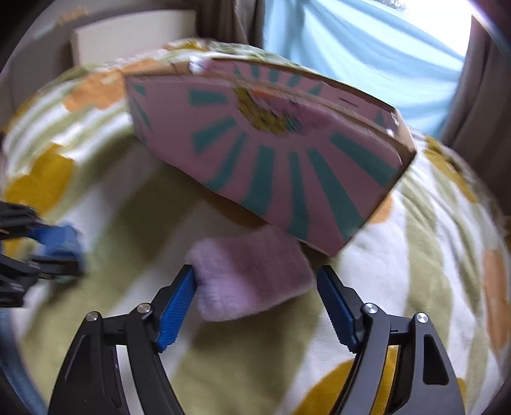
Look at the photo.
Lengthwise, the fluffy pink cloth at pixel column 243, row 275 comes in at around 7.0 centimetres.
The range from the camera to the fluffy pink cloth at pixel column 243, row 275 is 11.1 centimetres.
